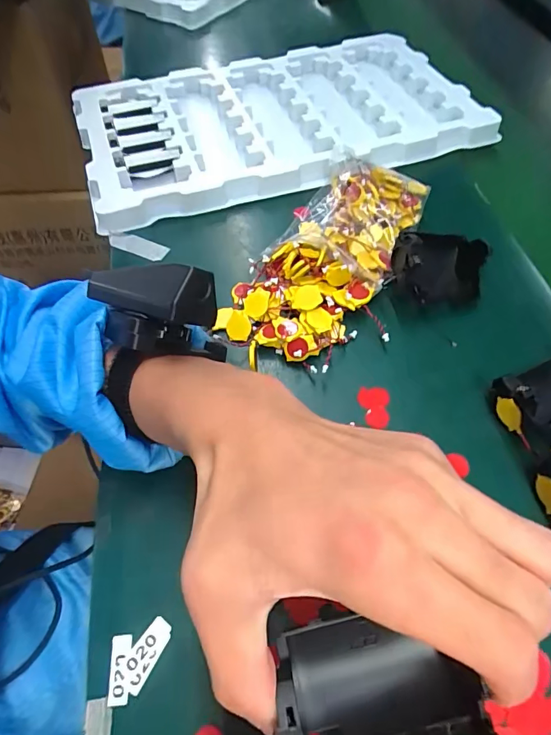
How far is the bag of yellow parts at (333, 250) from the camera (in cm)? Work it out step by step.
Endpoints: (394, 171), (251, 369)
Actual size ≈ 20.5 cm
Size in the image = √((394 - 251)² + (369 - 171)²) = 244 px
Focal length ≈ 440 px
Distance = focal length × actual size / size in the image = 440 × 20.5 / 244 = 37.0 cm
